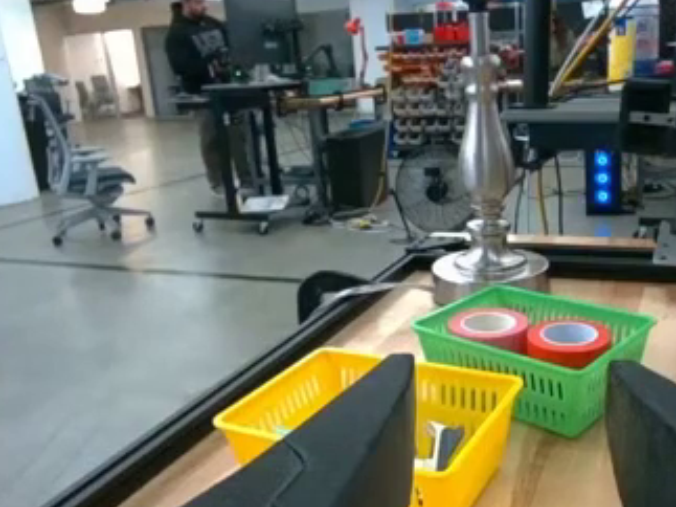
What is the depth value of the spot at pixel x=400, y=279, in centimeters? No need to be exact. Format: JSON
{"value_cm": 81}
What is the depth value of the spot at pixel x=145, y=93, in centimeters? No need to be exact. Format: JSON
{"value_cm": 532}
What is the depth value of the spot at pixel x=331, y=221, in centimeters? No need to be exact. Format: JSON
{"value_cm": 408}
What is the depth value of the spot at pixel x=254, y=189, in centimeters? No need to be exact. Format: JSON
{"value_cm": 430}
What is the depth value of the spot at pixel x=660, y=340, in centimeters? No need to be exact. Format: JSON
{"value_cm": 56}
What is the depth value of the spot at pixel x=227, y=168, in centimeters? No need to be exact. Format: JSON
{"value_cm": 405}
